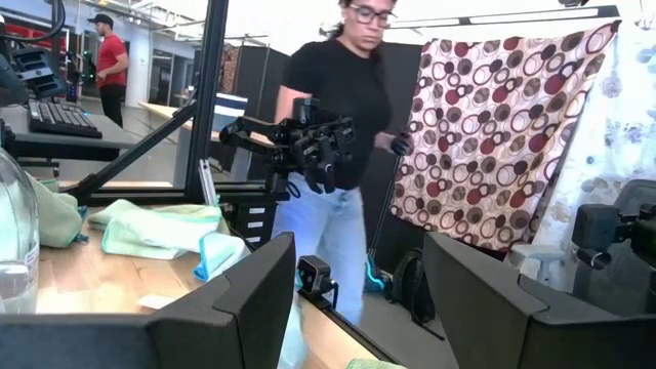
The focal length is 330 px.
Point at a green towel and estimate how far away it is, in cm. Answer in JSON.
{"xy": [156, 234], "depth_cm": 50.6}
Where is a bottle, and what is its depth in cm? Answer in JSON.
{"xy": [18, 215], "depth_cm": 24.2}
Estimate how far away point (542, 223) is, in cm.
182.6
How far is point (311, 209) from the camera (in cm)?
105.5
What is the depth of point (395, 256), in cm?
261.0
